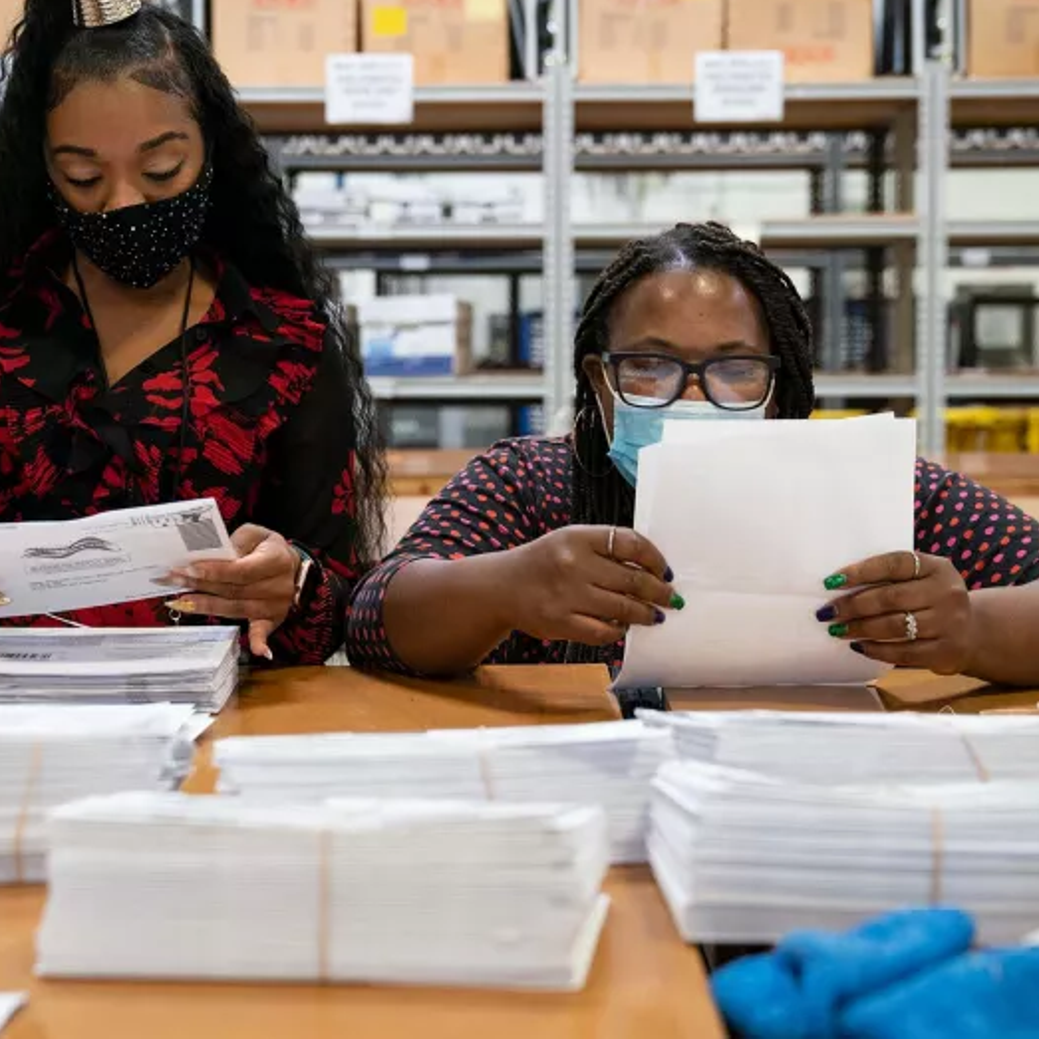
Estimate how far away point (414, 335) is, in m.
3.96
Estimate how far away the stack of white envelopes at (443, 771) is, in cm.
82.1
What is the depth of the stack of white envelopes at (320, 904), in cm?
66.6
